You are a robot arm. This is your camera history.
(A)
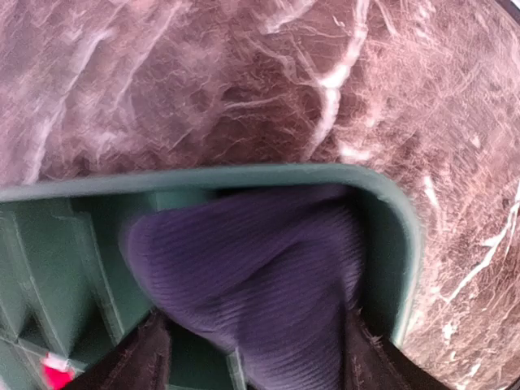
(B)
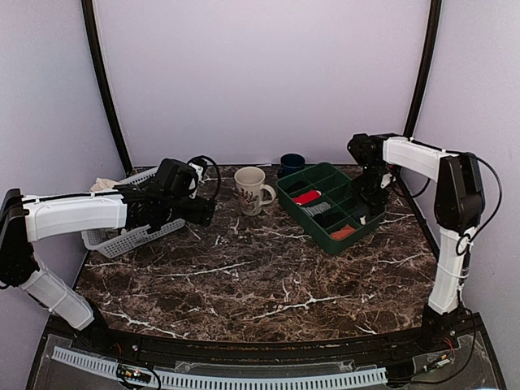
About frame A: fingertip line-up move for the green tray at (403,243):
Right by 1.8 inches, up by 1.7 inches
